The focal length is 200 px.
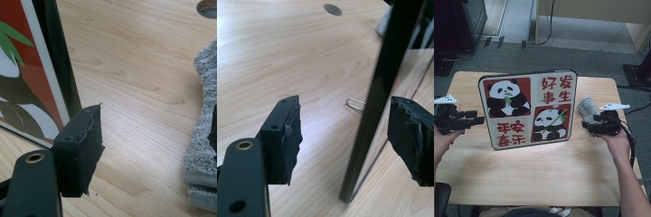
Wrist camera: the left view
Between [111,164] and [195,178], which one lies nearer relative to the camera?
[195,178]

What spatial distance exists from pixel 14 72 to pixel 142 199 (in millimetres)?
147

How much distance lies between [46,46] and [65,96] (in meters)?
0.038

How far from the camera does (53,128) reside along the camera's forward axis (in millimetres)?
187

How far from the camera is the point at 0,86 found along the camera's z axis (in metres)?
0.191

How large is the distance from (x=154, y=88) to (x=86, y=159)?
0.158 metres

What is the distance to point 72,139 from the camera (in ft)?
0.240

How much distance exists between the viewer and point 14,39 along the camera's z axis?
142mm

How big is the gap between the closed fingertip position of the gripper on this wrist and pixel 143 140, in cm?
8.7

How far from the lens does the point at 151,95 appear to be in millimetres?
215

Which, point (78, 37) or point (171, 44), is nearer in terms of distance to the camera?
point (171, 44)

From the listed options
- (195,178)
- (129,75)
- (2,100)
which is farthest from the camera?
(129,75)

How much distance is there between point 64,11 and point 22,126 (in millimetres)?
215

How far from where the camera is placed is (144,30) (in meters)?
0.270

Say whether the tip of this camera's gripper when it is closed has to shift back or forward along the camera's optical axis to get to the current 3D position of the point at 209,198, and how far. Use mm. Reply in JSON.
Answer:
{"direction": "forward", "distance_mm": 19}

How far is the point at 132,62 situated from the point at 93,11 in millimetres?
133

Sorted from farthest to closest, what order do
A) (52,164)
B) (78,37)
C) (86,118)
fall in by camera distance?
(78,37) > (86,118) > (52,164)

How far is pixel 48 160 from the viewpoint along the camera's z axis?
2.68 inches

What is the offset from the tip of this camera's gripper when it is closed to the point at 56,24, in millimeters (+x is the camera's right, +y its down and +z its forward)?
(-57, -56, 13)

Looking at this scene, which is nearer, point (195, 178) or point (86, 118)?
point (86, 118)

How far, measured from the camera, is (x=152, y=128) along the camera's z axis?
196mm

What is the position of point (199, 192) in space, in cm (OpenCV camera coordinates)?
(6.6, 6.2, 13.4)

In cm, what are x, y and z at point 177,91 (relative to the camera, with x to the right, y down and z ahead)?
(7.7, -1.9, 20.9)

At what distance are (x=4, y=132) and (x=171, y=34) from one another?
23.6 centimetres

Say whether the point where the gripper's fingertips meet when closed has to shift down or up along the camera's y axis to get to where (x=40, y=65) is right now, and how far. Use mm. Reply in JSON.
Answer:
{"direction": "up", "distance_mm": 36}

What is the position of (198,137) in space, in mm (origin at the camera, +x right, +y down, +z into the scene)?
(74, 24, 152)

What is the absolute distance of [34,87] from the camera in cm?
16.4
